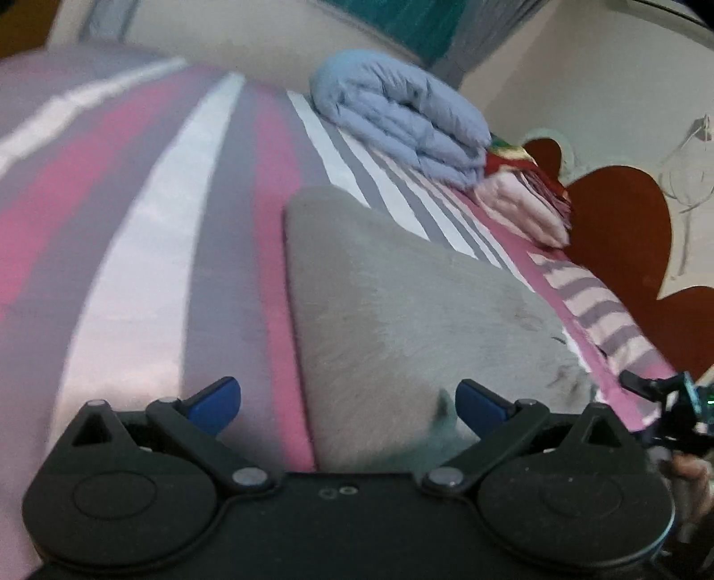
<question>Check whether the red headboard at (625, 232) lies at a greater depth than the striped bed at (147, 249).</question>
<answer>yes</answer>
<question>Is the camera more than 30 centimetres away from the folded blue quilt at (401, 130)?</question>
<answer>yes</answer>
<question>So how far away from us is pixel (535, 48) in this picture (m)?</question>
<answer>about 1.325 metres</answer>
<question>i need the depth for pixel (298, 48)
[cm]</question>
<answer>about 120.8 centimetres</answer>
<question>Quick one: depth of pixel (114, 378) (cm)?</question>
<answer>about 10.5 centimetres</answer>
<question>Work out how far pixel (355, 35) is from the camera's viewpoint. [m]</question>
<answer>about 1.230 metres</answer>
